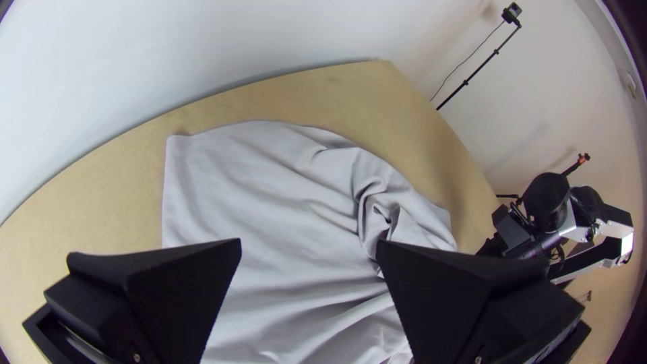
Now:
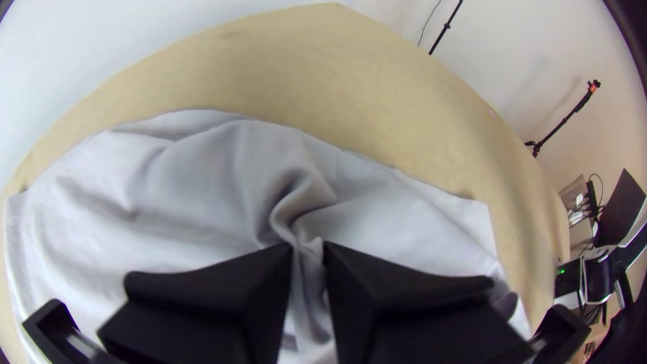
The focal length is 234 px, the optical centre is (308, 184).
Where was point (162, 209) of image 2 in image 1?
[318, 174]
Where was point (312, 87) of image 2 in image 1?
[376, 132]
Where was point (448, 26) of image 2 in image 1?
[466, 83]
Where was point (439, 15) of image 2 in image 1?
[461, 71]
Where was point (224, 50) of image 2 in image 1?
[331, 92]
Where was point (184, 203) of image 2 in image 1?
[329, 174]
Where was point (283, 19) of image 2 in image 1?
[359, 74]
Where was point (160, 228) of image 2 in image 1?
[316, 182]
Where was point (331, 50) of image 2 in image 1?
[385, 108]
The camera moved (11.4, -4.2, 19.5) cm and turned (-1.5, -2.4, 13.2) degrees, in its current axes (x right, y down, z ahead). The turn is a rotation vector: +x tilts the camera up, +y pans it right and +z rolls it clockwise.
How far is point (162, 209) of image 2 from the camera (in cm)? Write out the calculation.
Same point in image 1: (318, 174)
Lens distortion: too large to triangulate
Estimated depth ≈ 12.5 cm
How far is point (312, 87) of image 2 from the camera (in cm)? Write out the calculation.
Same point in image 1: (376, 132)
Lens distortion: too large to triangulate
Estimated depth ≈ 21.5 cm
